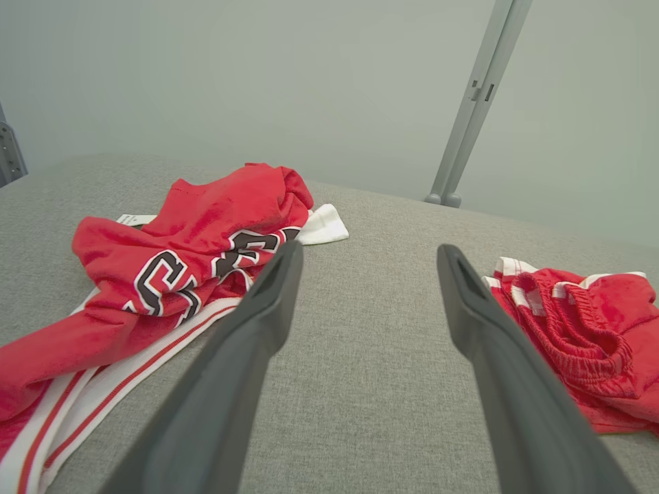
Looking at pixel (195, 58) and pixel (383, 210), the one further back is pixel (195, 58).
The distance between the lens and pixel (461, 192) is 78.3 centimetres.
The distance between the lens and pixel (465, 465) is 19.4 centimetres.
In this photo, of pixel (589, 155) and pixel (95, 215), the one closer to the camera is pixel (95, 215).
The camera sees pixel (349, 94) at a depth of 65.5 centimetres.
Measured in 3D, the distance from pixel (589, 155) to pixel (461, 192) is 29.9 centimetres.
